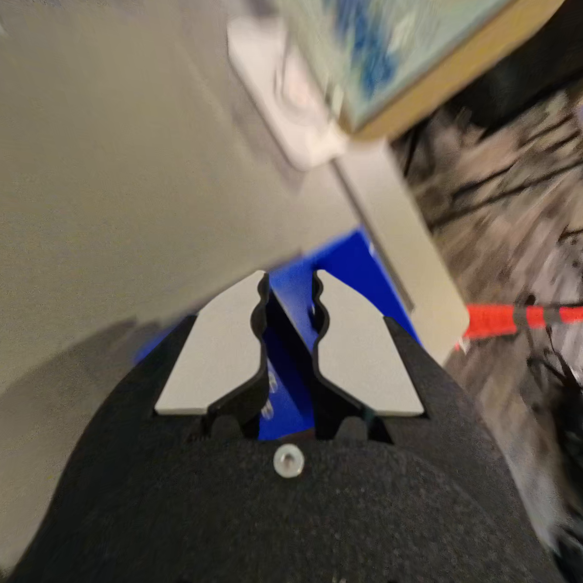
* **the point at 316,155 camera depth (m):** 0.44
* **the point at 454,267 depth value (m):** 1.90
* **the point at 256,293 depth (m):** 0.11
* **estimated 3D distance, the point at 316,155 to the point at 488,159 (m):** 3.10
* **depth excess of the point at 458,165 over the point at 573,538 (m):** 0.92
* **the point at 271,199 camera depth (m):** 0.39
